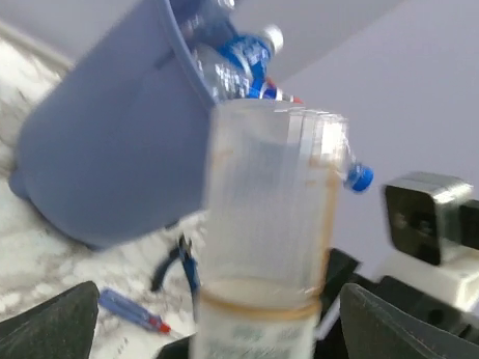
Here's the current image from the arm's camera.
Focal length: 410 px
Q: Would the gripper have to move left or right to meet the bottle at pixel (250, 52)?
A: right
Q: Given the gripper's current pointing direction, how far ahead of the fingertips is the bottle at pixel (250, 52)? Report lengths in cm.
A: 39.2
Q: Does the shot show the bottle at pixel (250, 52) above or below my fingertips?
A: above
